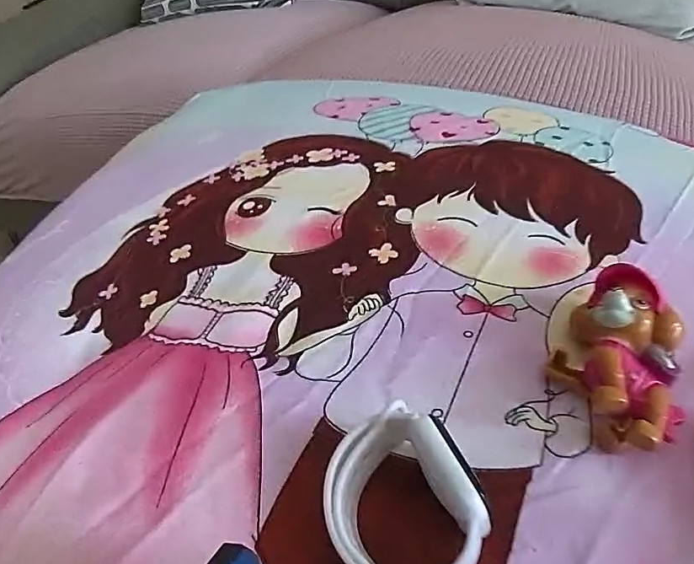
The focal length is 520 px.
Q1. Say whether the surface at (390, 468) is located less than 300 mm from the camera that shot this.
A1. Yes.

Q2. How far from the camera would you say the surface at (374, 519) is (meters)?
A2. 0.154 m.

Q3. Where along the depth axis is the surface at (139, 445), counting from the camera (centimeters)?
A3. 18.3 cm.

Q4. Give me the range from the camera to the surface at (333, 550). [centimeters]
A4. 14.7 cm.

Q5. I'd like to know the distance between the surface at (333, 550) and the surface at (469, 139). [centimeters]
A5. 27.2 cm.

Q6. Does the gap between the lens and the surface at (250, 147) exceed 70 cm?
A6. No.

